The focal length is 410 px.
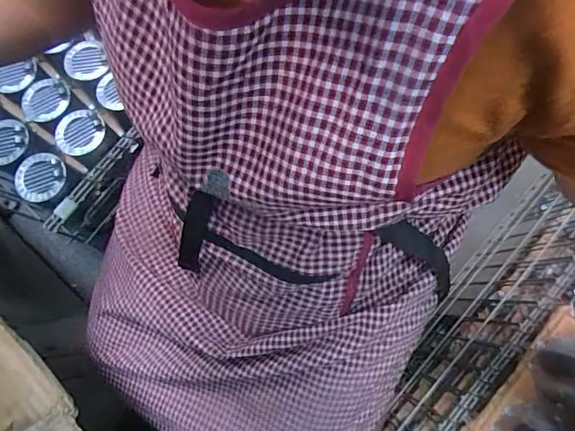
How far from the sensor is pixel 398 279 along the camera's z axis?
1.422 ft

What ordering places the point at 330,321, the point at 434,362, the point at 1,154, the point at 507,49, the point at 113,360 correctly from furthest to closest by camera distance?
the point at 434,362 → the point at 1,154 → the point at 113,360 → the point at 330,321 → the point at 507,49

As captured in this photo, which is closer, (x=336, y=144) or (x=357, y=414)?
(x=336, y=144)

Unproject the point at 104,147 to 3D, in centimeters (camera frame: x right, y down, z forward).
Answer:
(-34.6, -12.8, 77.9)

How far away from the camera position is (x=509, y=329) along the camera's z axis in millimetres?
718

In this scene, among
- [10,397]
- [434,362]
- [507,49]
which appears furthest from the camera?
[434,362]

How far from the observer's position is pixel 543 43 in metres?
0.16

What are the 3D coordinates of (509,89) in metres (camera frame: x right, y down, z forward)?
(0.100, -0.057, 0.184)

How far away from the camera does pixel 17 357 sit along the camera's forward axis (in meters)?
0.35

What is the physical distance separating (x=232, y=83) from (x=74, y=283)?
3.494ft

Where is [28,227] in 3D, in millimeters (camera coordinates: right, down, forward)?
(-651, 29, 1041)

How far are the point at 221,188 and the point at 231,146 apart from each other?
0.100 ft

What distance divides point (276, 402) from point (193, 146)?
1.153 feet

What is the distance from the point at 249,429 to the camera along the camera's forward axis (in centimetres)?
50.4

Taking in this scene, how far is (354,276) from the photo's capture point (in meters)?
0.40

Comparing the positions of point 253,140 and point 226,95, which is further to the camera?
point 253,140

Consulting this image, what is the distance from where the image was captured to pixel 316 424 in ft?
1.56

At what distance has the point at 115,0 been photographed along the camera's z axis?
0.837 ft

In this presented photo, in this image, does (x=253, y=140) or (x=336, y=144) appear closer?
(x=336, y=144)

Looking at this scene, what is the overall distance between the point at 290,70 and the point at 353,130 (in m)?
0.05

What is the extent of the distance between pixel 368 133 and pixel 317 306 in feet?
0.81

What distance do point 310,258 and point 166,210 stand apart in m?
0.20

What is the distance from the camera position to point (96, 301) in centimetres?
54.3
